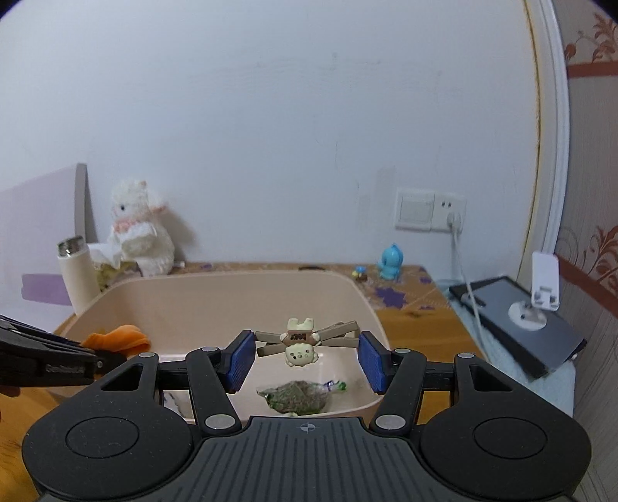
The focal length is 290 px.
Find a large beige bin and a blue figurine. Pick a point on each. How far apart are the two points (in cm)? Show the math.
Large beige bin: pixel (187, 312), depth ≈ 32.9 cm
Blue figurine: pixel (389, 265), depth ≈ 55.8 cm
Gap in the image plane ≈ 31.4 cm
Depth gap = 55.8 - 32.9 = 22.9 cm
Straight-line distance = sqrt(gap in the image plane^2 + depth gap^2) = sqrt(31.4^2 + 22.9^2) = 38.9 cm
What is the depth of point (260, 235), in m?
0.626
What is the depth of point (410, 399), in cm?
6.6
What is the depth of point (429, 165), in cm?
54.9
